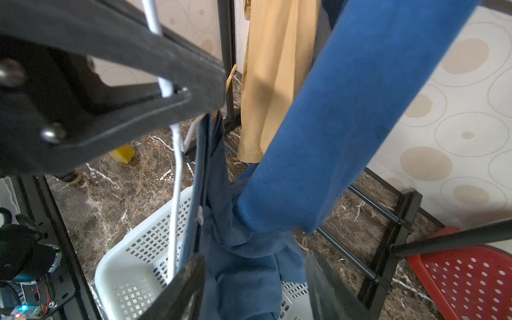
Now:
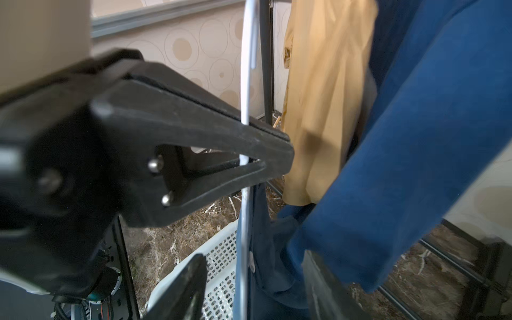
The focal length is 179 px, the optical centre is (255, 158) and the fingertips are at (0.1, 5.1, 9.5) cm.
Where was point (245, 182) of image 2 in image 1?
[168, 117]
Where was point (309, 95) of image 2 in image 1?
[262, 40]
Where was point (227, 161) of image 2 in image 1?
[147, 94]
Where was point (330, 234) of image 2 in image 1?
[274, 180]
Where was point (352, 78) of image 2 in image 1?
[304, 14]
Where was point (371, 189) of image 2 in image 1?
[311, 130]
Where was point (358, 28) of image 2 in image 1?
out of view
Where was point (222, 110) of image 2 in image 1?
[119, 8]
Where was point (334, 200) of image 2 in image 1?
[279, 143]
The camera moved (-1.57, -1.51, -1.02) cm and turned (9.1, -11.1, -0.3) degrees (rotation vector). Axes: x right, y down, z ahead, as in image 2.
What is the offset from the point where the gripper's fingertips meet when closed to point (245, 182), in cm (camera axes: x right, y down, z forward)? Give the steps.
Same point in image 1: (168, 117)
Lens distortion: small
Corrected for the turn = (168, 117) rotated by (-9.1, 11.1, 0.3) degrees = (209, 148)
Disparity in x = 209 - 245 = -36 px
Pixels from centre = 209 - 255 = -46 px
Depth = (focal length * move right - pixels from centre * move ahead) / disparity = (179 * (-1.57) - (-46) * (-1.02)) / (-36) = (-281.03 - 46.92) / (-36) = -327.95 / (-36) = 9.1 cm
Right of the camera = (x - centre x) * depth / focal length = (245 - 255) * 9.1 / 179 = -0.5 cm
Down from the camera = (y - centre y) * depth / focal length = (182 - 158) * 9.1 / 179 = 1.2 cm
From the fingertips = (right, down, depth) - fingertips = (-0.5, 1.2, 9.1) - (0.1, 5.1, 9.5) = (-0.6, -3.9, -0.4) cm
Between the fingers? no
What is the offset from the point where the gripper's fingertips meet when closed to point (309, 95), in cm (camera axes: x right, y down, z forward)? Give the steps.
Same point in image 1: (262, 40)
Lens distortion: small, but non-square pixels can throw off triangulation
Estimated depth ~ 16.4 cm
Right of the camera ~ 4.9 cm
Down from the camera ~ -5.4 cm
From the fingertips = (right, down, depth) - fingertips = (4.9, -5.4, 16.4) - (0.1, 5.1, 9.5) = (4.8, -10.5, 6.9) cm
Between the fingers? no
